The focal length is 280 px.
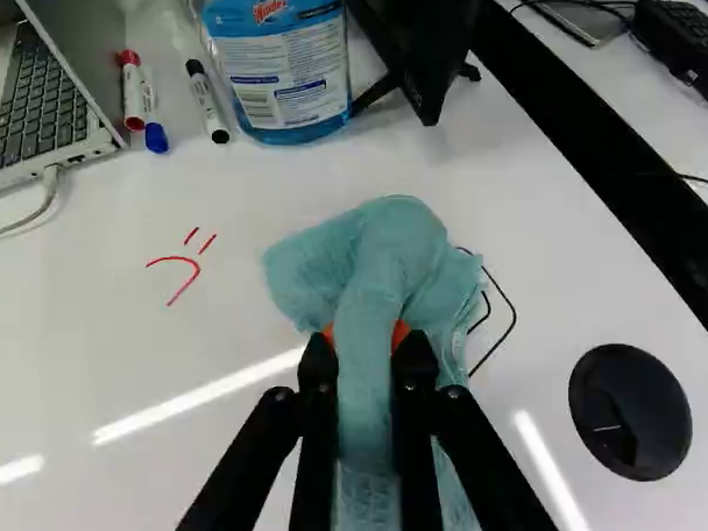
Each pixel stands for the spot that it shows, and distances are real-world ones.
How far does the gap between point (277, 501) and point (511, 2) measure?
591mm

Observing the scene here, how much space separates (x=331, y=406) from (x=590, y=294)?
0.229 m

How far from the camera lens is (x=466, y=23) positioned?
0.186 m

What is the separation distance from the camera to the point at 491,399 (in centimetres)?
19.0

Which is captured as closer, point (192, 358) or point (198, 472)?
point (198, 472)

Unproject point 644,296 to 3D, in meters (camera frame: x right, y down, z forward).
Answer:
(0.239, 0.025, 0.212)

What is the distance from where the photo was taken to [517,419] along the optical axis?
0.184 m

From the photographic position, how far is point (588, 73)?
30.4 centimetres

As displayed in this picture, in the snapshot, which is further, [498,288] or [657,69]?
[657,69]

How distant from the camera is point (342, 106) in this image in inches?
10.51

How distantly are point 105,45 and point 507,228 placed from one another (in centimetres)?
44.1

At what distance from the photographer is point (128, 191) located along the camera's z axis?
27.5 cm

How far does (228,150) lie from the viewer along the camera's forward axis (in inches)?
11.36

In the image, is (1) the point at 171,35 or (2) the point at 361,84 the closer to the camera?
(2) the point at 361,84

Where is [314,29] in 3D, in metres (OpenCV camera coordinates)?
(-0.028, -0.168, 0.203)

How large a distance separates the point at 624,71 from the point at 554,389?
1.235 feet

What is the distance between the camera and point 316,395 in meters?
0.122

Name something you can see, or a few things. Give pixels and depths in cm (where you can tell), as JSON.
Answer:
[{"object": "blue-filled clear plastic bottle", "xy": [282, 72]}, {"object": "grey metal laptop", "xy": [41, 101]}, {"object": "white rectangular worktop", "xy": [90, 369], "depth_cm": 21.4}]
